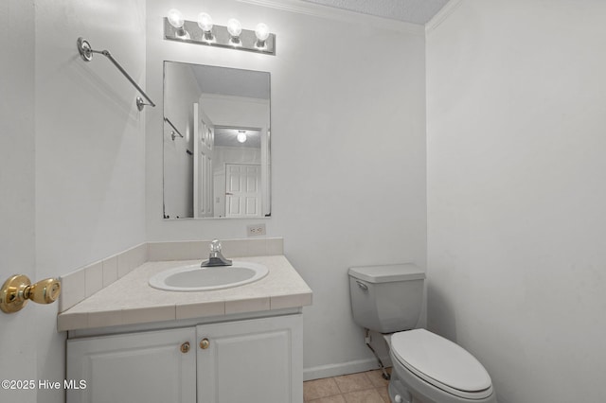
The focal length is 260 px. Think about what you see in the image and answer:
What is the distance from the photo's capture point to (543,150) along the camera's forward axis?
1.14 metres

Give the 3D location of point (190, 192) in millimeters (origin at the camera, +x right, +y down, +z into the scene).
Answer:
(-669, -54, 1525)

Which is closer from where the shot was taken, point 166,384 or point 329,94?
point 166,384

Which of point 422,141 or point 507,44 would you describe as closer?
point 507,44

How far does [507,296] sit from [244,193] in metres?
1.52

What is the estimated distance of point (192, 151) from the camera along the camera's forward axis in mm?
1536

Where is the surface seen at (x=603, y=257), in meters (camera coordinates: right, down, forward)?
(1.11, 0.21, 0.94)

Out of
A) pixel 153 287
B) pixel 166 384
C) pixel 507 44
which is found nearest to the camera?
pixel 166 384

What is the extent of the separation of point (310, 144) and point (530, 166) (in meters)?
1.14

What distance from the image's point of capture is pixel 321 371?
1652 mm

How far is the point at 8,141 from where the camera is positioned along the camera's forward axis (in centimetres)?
42

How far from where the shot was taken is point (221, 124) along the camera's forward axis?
5.16 feet

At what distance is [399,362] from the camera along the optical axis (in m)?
1.19

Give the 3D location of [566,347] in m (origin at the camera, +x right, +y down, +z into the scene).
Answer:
(1.09, 0.60, 1.05)

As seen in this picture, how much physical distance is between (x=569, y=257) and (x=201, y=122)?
1.92m

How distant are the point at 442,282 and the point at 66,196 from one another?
2.02 m

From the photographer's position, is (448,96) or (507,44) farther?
(448,96)

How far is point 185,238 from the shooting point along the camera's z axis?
4.91ft

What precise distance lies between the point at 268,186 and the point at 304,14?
1.15 m

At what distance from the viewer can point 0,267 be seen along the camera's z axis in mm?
397

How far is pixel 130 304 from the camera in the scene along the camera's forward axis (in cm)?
85

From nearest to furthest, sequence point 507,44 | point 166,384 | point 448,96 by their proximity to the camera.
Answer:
point 166,384
point 507,44
point 448,96

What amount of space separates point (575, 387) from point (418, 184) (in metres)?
1.23
